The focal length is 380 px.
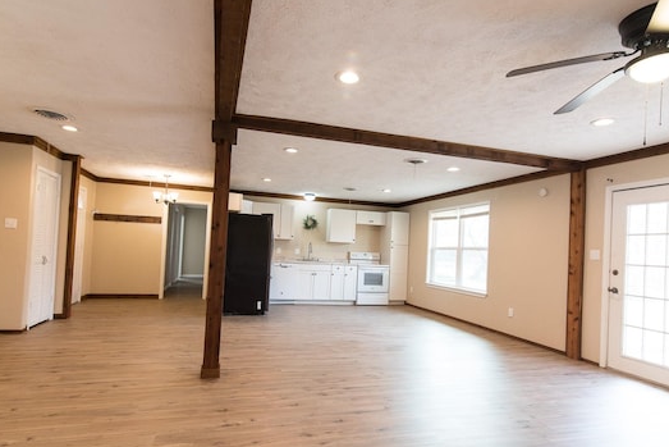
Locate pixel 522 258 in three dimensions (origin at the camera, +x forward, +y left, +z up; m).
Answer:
(5.48, -2.73, -0.51)

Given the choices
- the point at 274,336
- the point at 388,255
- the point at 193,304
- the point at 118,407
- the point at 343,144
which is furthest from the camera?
the point at 388,255

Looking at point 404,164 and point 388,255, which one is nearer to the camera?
point 404,164

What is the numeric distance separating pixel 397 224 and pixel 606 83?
21.5ft

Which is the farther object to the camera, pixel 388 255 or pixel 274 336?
pixel 388 255

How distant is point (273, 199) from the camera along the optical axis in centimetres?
827

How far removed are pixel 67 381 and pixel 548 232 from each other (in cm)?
559

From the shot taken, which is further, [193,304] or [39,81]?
[193,304]

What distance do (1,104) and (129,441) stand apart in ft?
10.8

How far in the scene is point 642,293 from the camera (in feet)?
12.9

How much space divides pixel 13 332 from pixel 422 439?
192 inches

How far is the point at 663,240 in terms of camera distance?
12.5 ft

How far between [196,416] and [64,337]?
2.88 m

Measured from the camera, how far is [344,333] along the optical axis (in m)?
5.34

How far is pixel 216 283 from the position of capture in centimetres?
336

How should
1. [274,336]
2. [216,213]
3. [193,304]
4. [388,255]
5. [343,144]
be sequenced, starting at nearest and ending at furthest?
[216,213]
[343,144]
[274,336]
[193,304]
[388,255]

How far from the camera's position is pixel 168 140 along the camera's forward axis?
453cm

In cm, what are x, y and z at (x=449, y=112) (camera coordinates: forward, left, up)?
(319, -95, 92)

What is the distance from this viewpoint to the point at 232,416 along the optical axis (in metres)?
2.61

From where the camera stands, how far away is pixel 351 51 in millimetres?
2273

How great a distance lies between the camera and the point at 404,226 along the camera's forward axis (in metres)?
8.60

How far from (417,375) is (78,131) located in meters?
4.52

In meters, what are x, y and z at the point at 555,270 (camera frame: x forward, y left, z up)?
(4.90, -2.87, -0.62)
